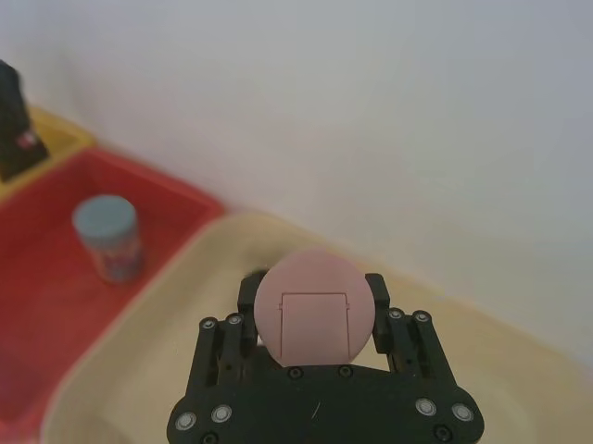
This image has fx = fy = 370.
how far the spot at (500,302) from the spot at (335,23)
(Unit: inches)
roughly 10.4 in
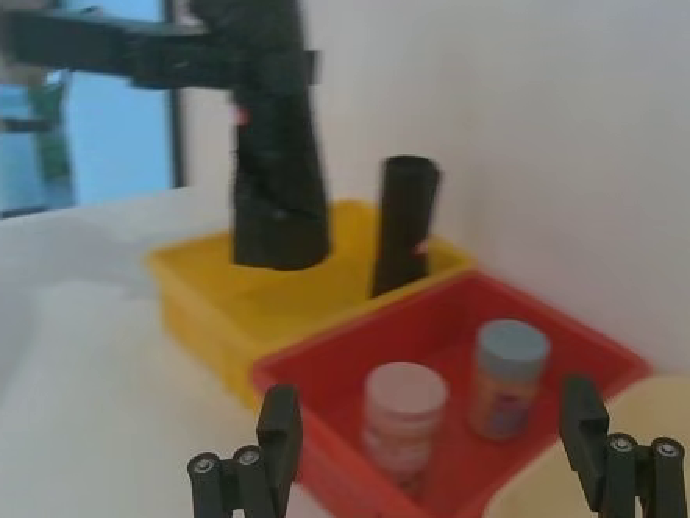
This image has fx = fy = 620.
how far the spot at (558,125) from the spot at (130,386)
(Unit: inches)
roughly 15.3 in
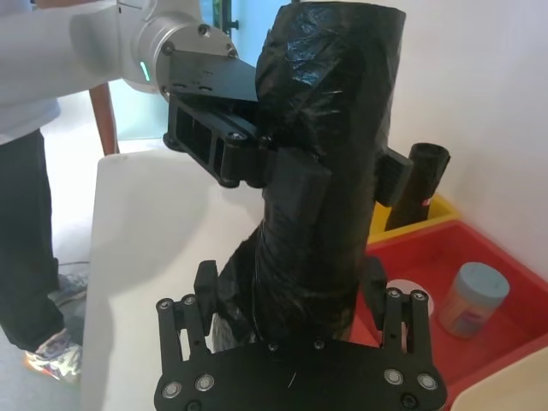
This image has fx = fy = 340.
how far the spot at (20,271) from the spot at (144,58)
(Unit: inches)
roughly 37.6 in
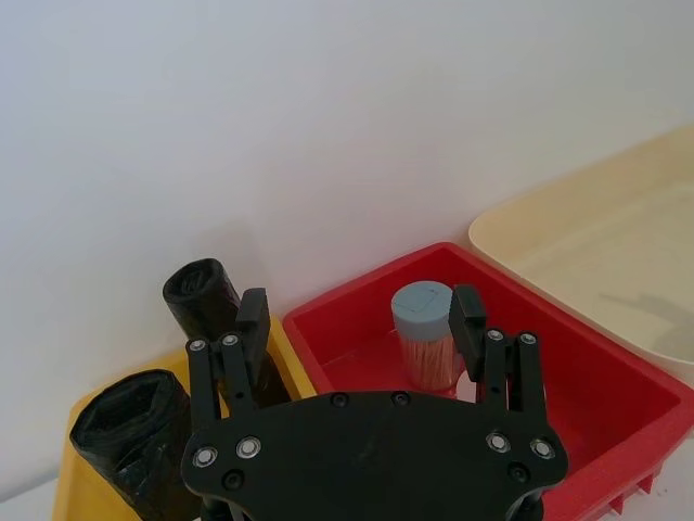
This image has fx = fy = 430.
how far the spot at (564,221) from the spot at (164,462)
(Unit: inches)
roughly 18.9 in
